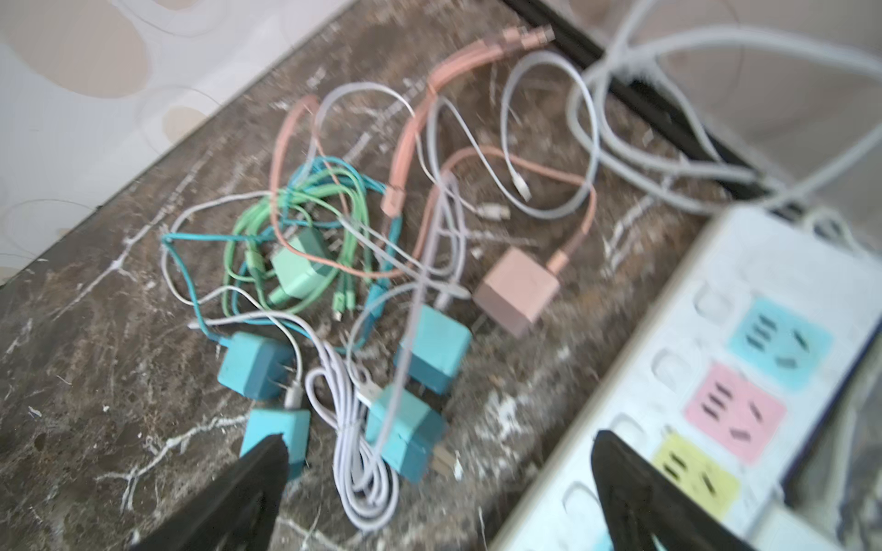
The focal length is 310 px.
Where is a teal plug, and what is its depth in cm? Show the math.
Location: (442, 339)
Edges: (413, 341), (460, 360)
Size in pixels = sqrt((460 - 413)**2 + (360 - 341)**2) = 51 px
True size ~ 3.4 cm
Depth = focal length * true size / size in pixels = 310 * 3.4 / 51 = 20.7 cm
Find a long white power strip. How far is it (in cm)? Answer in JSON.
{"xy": [727, 375], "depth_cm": 16.7}
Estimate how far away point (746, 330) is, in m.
0.17
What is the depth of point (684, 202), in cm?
21.3
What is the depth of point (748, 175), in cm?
21.3
